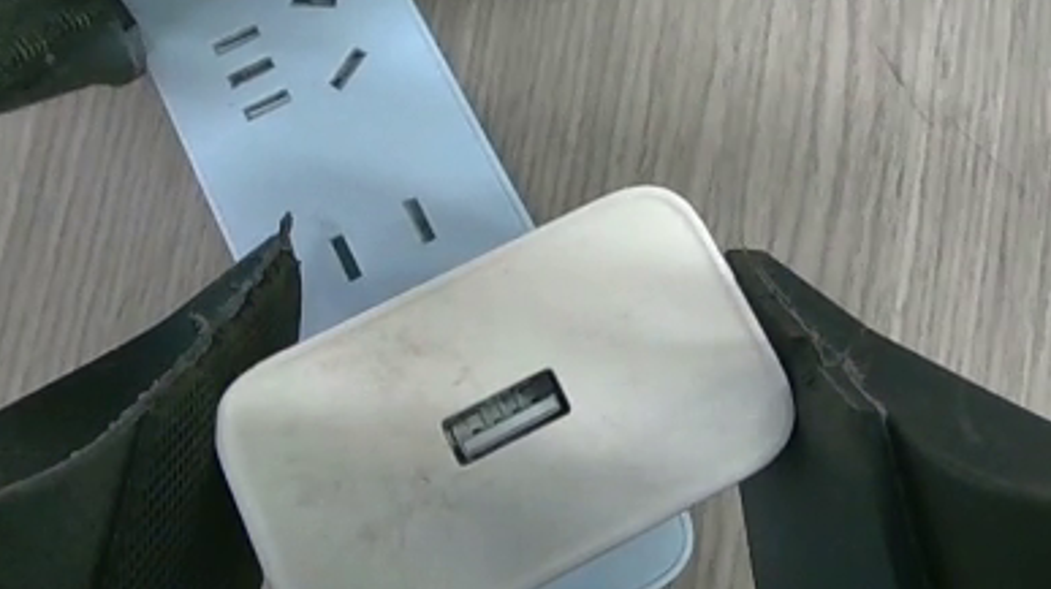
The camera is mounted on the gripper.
If the strip and the plug swapped places, would the strip end up farther left in the picture?
1. yes 2. no
Answer:
2
Which way should the wrist shift in the image, right or left, to go from hovering above the strip to hovering above the plug?
1. right 2. left
Answer:
1
A robot reported the plug as the more distant object compared with the strip. Was that report accurate?
1. no 2. yes
Answer:
1
If the plug and the strip swapped places, would the plug look bigger to the camera afterward?
1. yes 2. no
Answer:
2
